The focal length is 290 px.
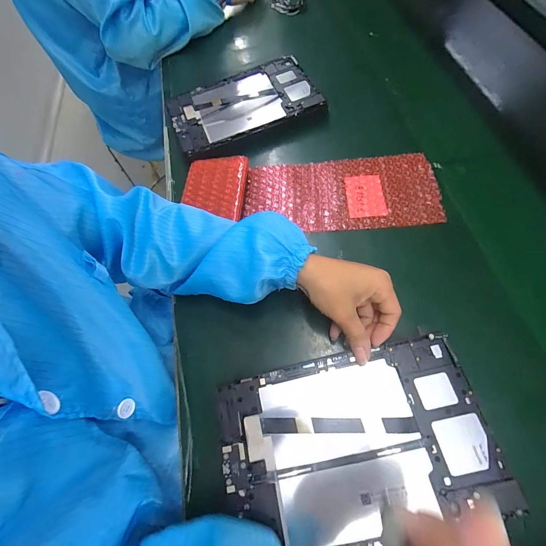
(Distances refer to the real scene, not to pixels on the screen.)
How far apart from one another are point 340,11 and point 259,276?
1.924 feet

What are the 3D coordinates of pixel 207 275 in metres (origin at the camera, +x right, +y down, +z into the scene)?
(-0.070, 0.003, 0.310)

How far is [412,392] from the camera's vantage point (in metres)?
0.277

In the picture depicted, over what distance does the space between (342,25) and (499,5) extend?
0.380 metres

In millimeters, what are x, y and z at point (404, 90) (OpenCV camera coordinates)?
(235, -326, 522)

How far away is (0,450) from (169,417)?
0.187 meters

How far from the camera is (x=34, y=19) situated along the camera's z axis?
61.7 cm

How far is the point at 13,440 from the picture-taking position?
18.4 centimetres

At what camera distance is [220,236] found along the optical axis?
30.6 cm

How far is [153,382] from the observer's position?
0.323 meters

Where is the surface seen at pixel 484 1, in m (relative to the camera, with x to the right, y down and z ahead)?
(0.455, -0.584, 0.627)

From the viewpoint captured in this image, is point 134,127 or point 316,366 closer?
point 316,366

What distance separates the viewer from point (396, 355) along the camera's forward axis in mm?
290

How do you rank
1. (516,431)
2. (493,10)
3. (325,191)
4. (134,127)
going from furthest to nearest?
(134,127) → (493,10) → (325,191) → (516,431)

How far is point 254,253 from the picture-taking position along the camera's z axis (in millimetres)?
282

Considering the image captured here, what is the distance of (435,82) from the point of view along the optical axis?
0.503 meters

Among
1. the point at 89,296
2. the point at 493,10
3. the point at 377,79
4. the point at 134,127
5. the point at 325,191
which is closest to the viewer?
the point at 89,296

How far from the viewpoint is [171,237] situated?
0.318 meters

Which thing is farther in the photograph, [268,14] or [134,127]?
[134,127]

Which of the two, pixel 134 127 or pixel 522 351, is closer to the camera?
pixel 522 351

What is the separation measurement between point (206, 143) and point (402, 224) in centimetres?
31.2

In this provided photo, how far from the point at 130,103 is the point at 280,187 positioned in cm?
61.4

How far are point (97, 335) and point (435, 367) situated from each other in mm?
325
